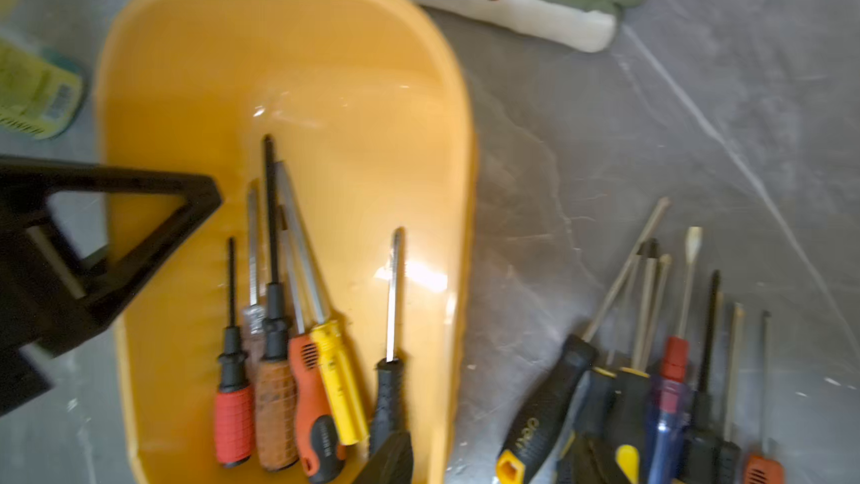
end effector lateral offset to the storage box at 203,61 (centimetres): left: 14
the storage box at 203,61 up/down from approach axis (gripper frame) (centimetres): up: 9
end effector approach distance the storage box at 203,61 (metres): 0.12
